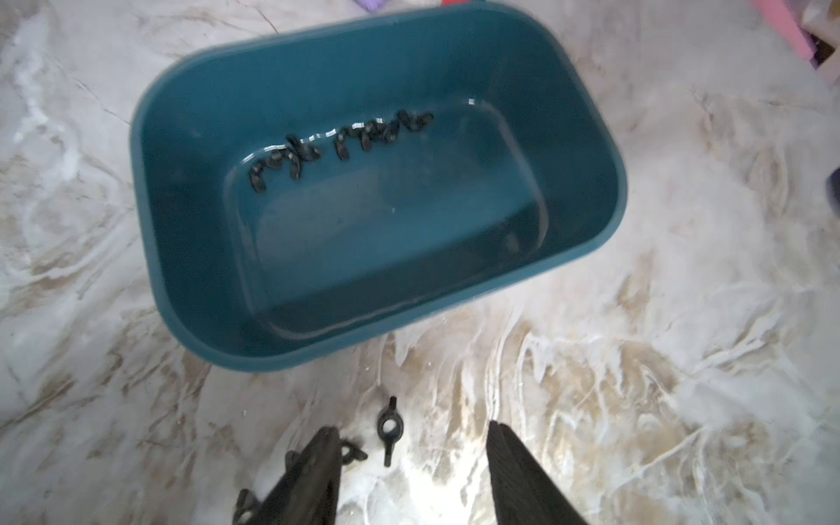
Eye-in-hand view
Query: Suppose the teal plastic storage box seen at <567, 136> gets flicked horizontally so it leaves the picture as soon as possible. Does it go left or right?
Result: right
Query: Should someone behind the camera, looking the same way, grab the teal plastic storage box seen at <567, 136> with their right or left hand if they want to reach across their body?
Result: left
